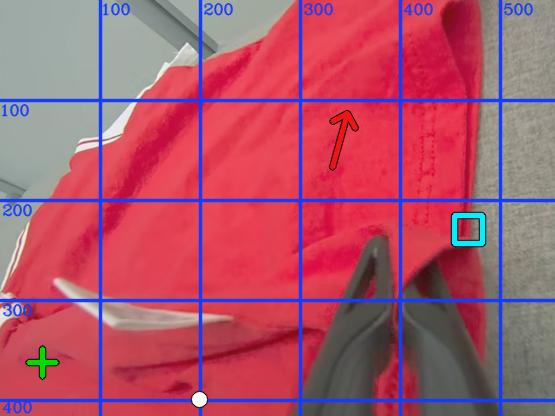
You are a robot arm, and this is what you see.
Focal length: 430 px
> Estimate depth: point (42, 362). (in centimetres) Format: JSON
{"answer_cm": 25.0}
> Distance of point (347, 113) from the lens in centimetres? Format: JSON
{"answer_cm": 16.1}
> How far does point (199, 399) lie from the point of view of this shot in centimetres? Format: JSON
{"answer_cm": 15.9}
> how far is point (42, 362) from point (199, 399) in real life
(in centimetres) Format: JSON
{"answer_cm": 13.0}
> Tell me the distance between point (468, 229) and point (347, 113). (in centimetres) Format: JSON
{"answer_cm": 7.0}
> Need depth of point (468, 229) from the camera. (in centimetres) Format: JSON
{"answer_cm": 11.0}
